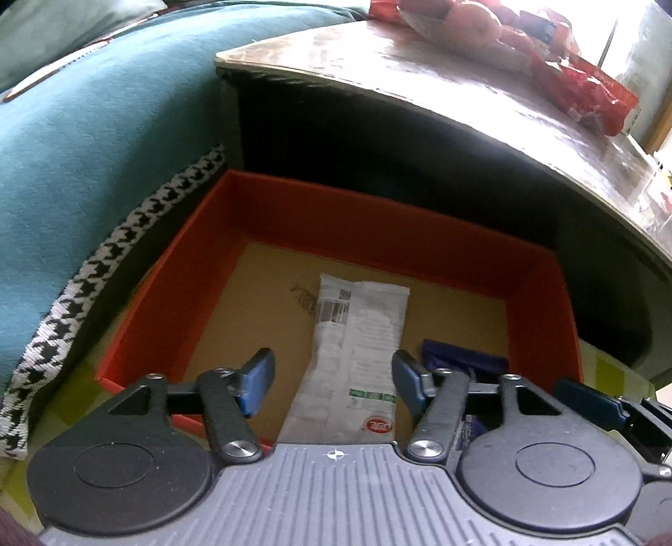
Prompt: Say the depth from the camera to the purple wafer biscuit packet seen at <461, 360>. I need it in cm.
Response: 22 cm

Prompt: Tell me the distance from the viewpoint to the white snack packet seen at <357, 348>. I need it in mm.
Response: 205 mm

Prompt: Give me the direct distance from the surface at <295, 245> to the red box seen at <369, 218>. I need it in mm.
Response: 71 mm

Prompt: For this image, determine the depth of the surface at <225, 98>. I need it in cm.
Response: 23 cm

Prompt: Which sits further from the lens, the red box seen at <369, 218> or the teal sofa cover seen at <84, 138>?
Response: The red box

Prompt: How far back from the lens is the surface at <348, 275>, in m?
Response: 0.26 m

